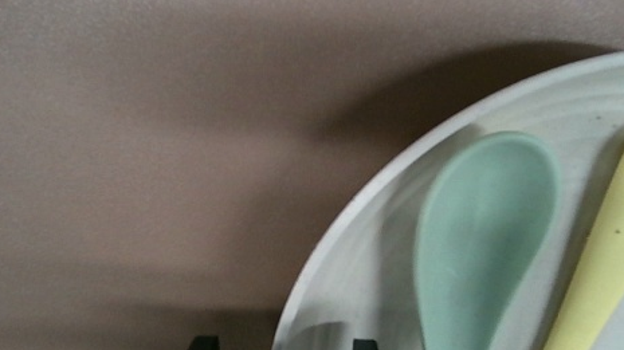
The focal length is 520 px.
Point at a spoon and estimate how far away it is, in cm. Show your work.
Position in the image: (481, 252)
Edge pixels: (413, 248), (515, 292)
Size in the image = √((515 - 413)² + (292 - 248)²) = 111 px
Physical size ≈ 3.3 cm
Depth = focal length × physical size / size in the image = 520 × 3.3 / 111 = 15.5 cm
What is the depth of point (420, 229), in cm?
14.4
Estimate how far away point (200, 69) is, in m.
0.139
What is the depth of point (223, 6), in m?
0.135
